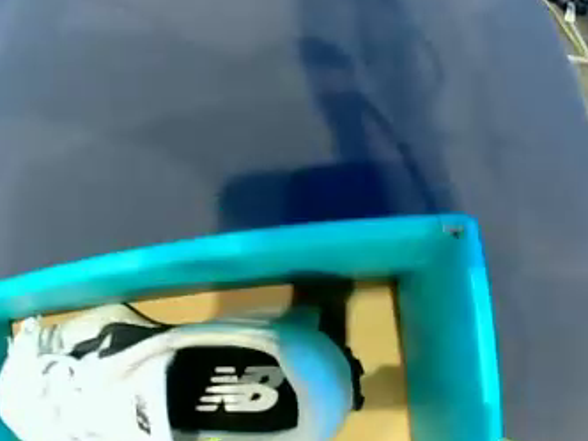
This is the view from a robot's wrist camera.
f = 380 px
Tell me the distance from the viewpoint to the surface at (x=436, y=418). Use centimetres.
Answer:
17.9
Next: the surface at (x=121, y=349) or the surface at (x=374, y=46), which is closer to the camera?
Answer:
surface at (x=121, y=349)
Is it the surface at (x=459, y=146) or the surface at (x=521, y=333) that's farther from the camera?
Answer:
surface at (x=459, y=146)
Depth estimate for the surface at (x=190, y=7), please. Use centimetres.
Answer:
34.7
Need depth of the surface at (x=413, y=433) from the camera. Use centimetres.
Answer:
23.4
